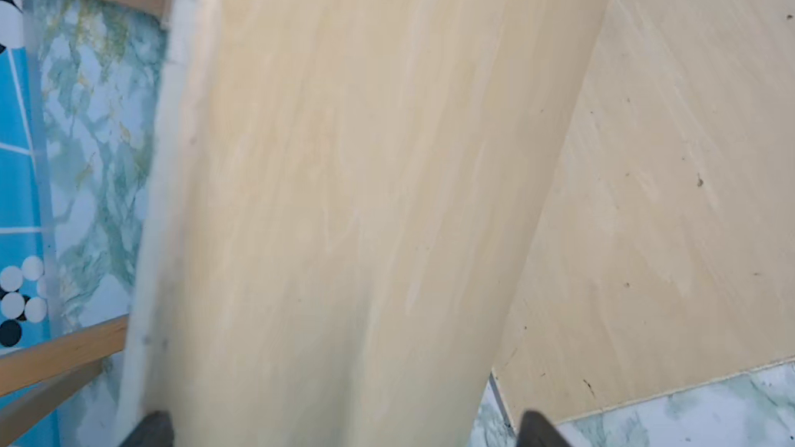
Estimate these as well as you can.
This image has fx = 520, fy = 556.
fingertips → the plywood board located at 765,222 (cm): 35.9
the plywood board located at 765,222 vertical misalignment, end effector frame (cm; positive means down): 9.9
